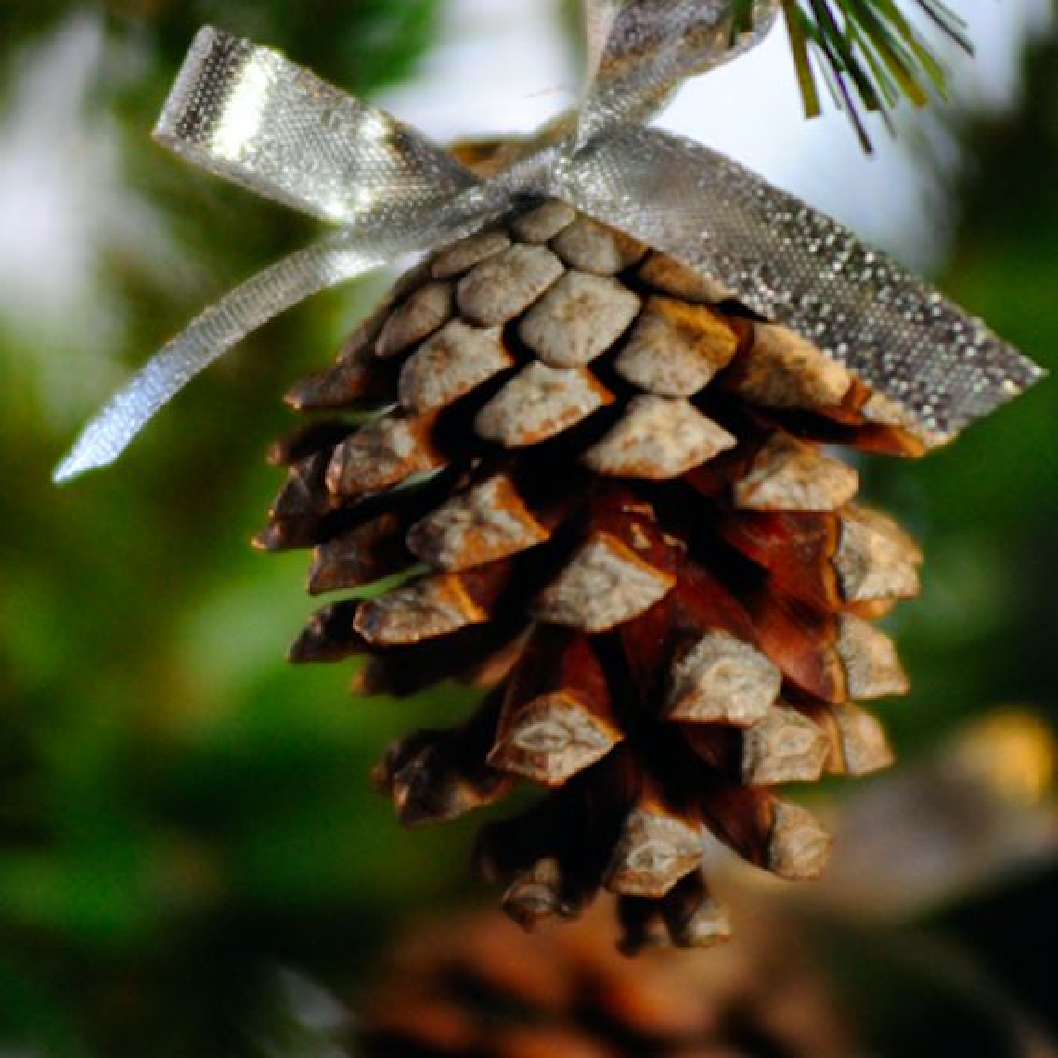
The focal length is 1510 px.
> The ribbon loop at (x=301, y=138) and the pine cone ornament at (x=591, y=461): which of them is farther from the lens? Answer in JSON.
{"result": "ribbon loop"}
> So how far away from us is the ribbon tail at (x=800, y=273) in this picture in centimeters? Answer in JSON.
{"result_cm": 12.7}
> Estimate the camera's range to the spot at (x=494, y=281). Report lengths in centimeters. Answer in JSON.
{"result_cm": 13.0}
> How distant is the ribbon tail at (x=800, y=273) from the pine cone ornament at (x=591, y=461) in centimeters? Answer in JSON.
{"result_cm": 2.5}
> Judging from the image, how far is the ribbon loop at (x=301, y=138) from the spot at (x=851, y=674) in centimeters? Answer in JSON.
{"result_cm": 7.1}
